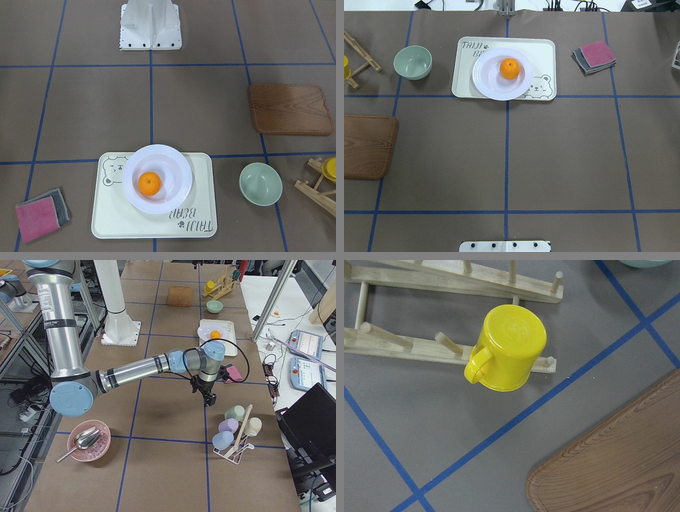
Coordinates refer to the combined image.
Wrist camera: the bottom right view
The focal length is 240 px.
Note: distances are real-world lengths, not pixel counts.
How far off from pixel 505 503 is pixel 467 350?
0.697 feet

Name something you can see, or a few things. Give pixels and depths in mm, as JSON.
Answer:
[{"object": "yellow cup", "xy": [507, 347], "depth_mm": 229}]

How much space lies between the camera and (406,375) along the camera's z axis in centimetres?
34.1

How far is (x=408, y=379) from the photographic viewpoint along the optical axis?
1.118 ft

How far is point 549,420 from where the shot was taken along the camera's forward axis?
34.0cm

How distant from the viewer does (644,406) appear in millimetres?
328

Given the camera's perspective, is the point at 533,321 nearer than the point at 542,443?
Yes

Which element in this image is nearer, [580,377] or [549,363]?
[549,363]

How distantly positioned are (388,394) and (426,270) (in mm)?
173

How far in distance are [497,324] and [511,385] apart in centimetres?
7.2

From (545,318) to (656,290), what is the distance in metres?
0.166

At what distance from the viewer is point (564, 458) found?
32.7 cm

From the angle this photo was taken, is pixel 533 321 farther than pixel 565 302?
No

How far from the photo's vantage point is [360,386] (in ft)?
1.115

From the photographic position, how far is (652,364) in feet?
1.132

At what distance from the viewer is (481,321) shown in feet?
1.130

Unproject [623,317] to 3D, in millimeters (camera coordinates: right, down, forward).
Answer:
(159, -98, 347)

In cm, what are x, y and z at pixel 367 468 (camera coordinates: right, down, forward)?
(-20.0, 11.3, 33.5)
